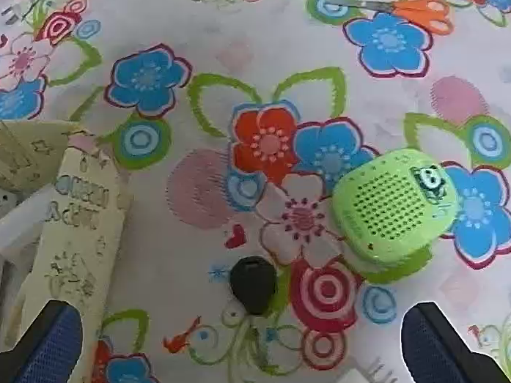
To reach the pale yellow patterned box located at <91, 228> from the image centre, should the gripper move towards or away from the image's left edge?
towards

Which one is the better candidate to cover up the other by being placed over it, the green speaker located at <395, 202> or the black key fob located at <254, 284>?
the green speaker

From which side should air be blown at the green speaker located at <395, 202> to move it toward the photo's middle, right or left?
right

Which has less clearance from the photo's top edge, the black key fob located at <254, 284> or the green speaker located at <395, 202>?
the green speaker

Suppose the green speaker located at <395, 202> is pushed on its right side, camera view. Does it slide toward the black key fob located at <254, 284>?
yes

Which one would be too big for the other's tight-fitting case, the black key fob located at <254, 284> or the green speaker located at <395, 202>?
the green speaker

